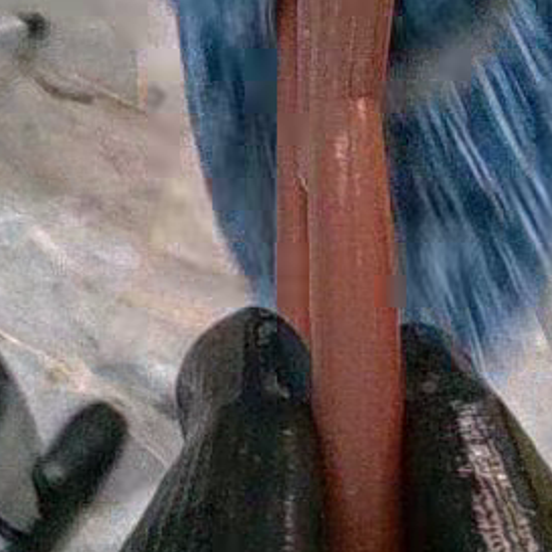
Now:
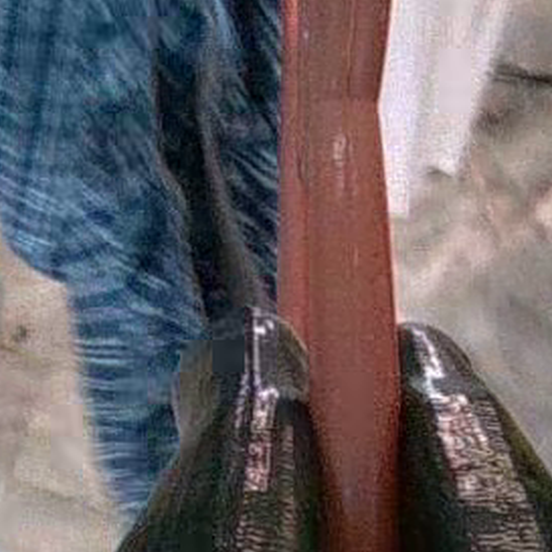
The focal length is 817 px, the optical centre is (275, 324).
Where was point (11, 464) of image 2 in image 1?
[145, 231]
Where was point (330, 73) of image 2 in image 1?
moved
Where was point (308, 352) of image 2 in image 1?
on the gripper
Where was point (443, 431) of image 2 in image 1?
on the gripper
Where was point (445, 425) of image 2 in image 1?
on the gripper
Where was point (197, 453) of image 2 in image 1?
on the gripper
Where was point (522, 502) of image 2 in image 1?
on the gripper
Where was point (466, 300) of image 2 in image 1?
out of view
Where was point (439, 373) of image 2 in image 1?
on the gripper
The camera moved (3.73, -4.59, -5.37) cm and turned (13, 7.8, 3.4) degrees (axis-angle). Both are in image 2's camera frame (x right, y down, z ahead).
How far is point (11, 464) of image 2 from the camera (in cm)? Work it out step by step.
Same point in image 1: (145, 231)
Lens distortion: small
Corrected for the turn = (145, 231) rotated by (-13, -7.8, -3.4) degrees = (27, 429)
Parallax in y = 429 − 464 = -35 px
Pixels from centre = 429 − 324 = 105 px
Depth = (focal length × move down − pixels from centre × move ahead) ÷ parallax = (817 × (-4.59) − 105 × (-5.37)) ÷ (-35) = (-3750.03 − (-563.85)) ÷ (-35) = -3186.18 ÷ (-35) = 91.0 cm
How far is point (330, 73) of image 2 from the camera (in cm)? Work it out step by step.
Same point in image 1: it moved, so can't triangulate
Depth ≈ 9.5 cm
